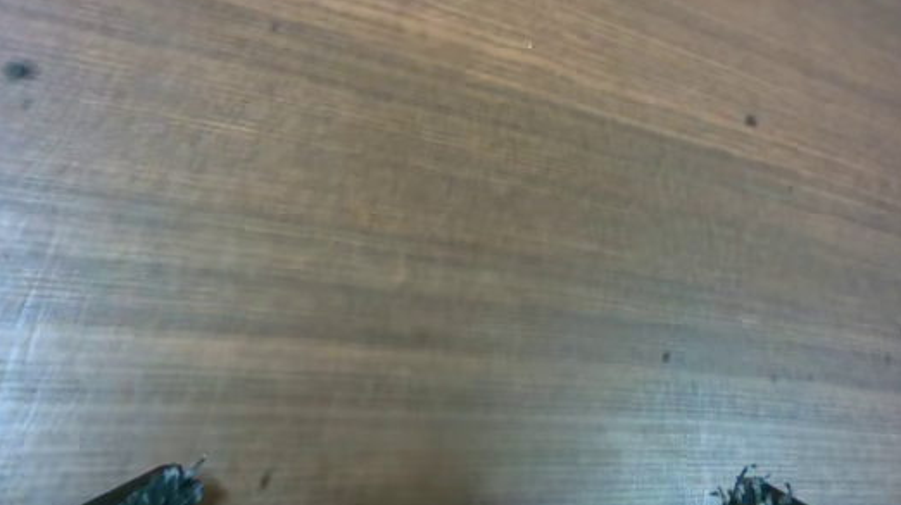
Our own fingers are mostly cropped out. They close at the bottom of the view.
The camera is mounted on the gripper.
- If we only count the gripper's forward direction, how far is the dark stain at pixel 19,69 from the fingertips?
- Roughly 51 millimetres.
- Based on the wrist camera, what up or down move of the end effector aligns it with the dark stain at pixel 19,69?
- Up 66 millimetres.
- How far to the left or right of where the gripper is pointing is the dark stain at pixel 19,69?
- Left 90 millimetres.
